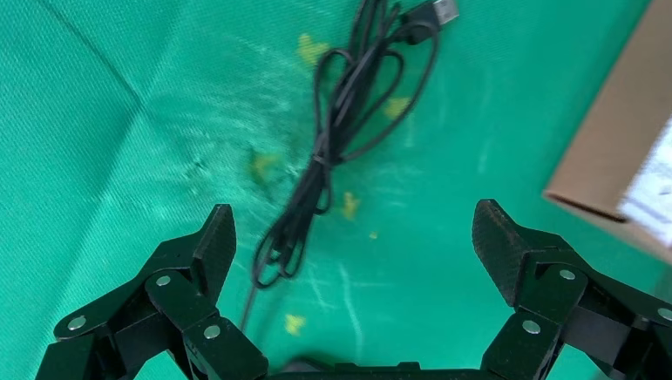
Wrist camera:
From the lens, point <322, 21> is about 17 centimetres away.
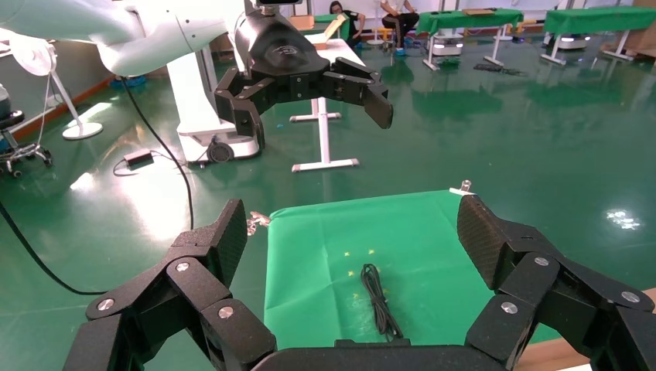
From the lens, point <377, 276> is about 76 centimetres away.
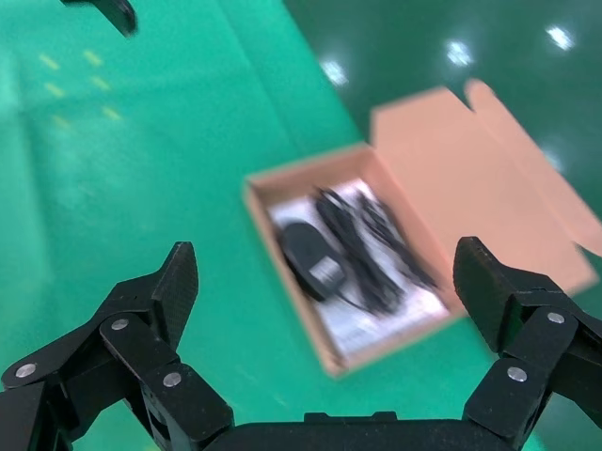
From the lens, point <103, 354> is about 10 centimetres away.
